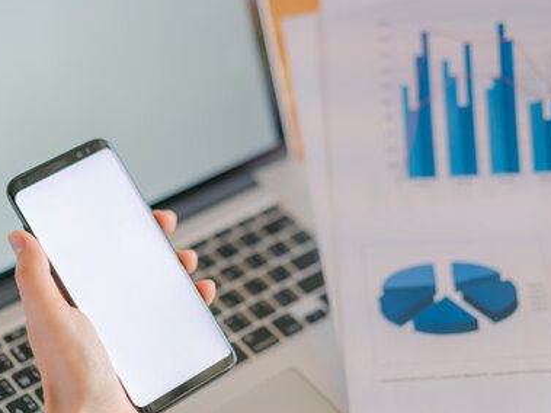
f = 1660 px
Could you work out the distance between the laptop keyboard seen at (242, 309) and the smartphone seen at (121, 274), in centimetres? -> I'd say 10.2 centimeters.
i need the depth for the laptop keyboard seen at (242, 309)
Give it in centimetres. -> 95.6 centimeters, roughly.
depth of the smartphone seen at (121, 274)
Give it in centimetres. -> Maybe 88.1 centimeters.
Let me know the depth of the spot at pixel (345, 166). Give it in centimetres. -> I'd say 99.0 centimeters.
